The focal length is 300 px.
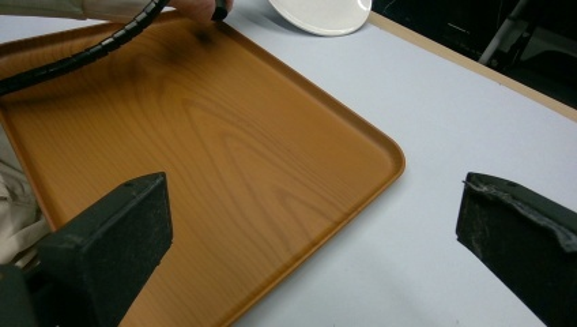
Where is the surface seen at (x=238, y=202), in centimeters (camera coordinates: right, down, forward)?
(-3.9, 3.1, 23.2)

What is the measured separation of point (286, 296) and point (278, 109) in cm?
18.6

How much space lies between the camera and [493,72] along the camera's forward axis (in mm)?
466

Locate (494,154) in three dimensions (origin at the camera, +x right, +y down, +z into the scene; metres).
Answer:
(0.218, -0.009, 0.311)

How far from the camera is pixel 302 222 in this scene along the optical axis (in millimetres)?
227

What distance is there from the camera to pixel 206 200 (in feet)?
0.751

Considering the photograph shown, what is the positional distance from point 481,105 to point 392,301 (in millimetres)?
294

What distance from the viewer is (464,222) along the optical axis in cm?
8.7

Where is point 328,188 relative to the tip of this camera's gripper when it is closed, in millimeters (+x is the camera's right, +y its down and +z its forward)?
(26, 15, 139)

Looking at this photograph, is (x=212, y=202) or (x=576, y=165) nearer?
(x=212, y=202)

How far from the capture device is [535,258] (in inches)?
2.62

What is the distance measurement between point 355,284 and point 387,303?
0.023 m

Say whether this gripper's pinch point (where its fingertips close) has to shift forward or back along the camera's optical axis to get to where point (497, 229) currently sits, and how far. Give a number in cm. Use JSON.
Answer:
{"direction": "back", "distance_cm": 3.6}

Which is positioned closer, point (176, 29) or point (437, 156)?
point (437, 156)

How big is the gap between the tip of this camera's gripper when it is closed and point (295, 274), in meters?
0.115

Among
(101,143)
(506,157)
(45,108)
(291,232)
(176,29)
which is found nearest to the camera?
(291,232)

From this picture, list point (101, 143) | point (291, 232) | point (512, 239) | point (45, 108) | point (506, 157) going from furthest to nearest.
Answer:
point (506, 157)
point (45, 108)
point (101, 143)
point (291, 232)
point (512, 239)

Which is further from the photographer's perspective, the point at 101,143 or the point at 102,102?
the point at 102,102

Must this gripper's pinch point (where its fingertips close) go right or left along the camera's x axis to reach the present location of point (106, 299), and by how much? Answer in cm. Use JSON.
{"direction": "left", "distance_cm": 4.7}

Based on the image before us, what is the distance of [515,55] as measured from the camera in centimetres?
137.3

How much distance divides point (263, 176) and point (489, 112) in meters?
0.300

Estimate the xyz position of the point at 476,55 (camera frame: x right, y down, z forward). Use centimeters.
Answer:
(108.1, -61.7, 168.1)

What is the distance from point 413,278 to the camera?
0.210 meters

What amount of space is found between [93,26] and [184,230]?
31.1 centimetres

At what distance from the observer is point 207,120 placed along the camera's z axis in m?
0.288

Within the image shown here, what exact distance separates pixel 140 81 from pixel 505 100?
449 mm

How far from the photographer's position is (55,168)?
0.233 m
